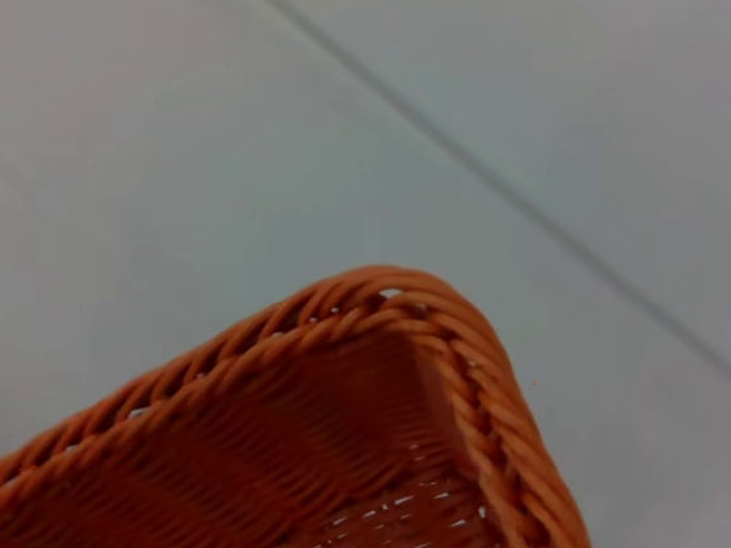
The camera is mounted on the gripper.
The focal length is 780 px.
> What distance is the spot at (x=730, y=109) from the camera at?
~33.7 centimetres
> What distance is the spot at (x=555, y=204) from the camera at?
~35.6 centimetres
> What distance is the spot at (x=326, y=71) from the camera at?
~37.2 centimetres
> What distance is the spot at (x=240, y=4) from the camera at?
~37.7 centimetres
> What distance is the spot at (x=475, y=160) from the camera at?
~36.1 centimetres
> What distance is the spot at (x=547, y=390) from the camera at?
~36.4 centimetres
